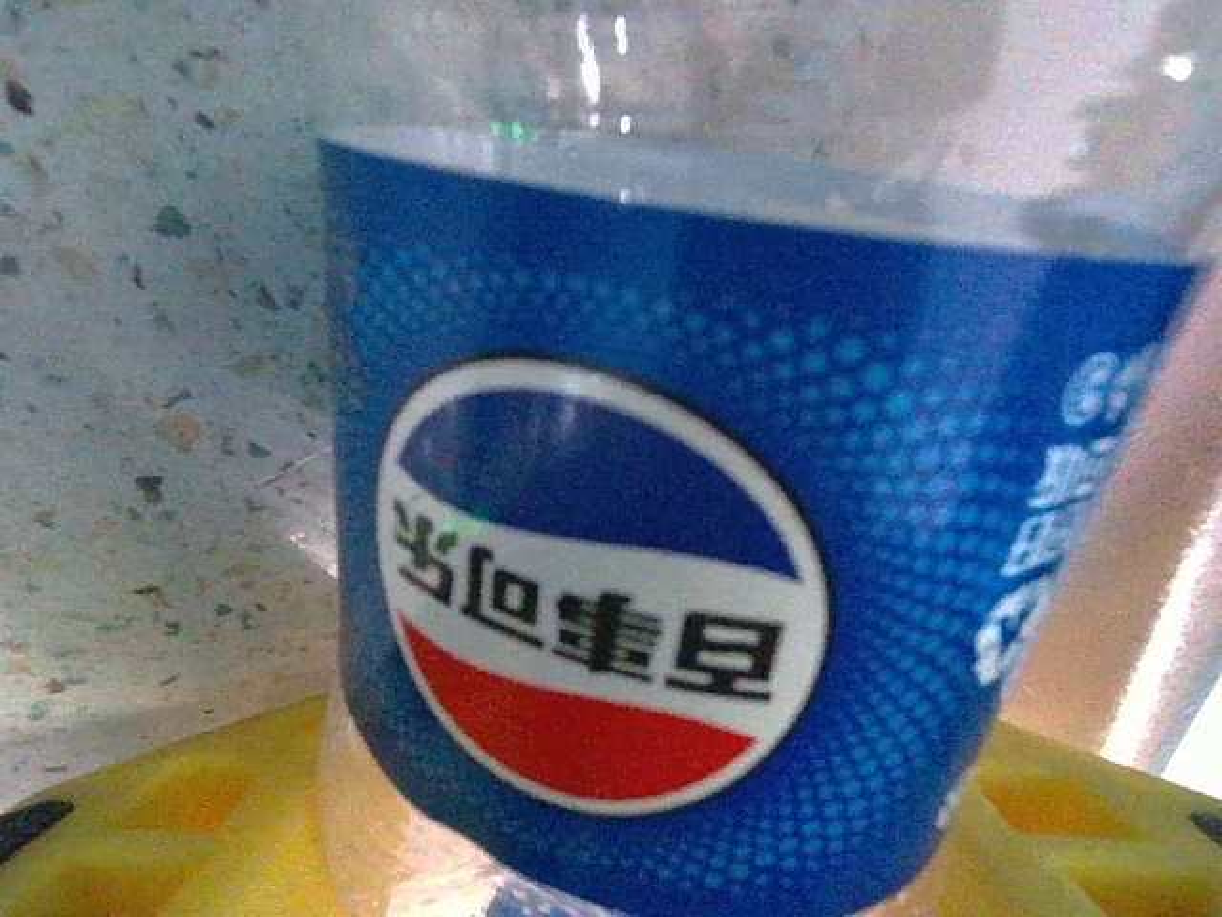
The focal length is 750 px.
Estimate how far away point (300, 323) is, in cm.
7.3
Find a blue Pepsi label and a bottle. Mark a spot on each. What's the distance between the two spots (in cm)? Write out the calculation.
Blue Pepsi label: at (715, 497), depth ≈ 4.6 cm
Bottle: at (753, 316), depth ≈ 4.2 cm
Gap across the image ≈ 1.1 cm
Depth gap = 4.6 - 4.2 = 0.4 cm
Total distance = √(gap across the image² + depth gap²) = √(1.1² + 0.4²) = 1.2 cm
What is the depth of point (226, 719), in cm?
8.8
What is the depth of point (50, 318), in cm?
6.4
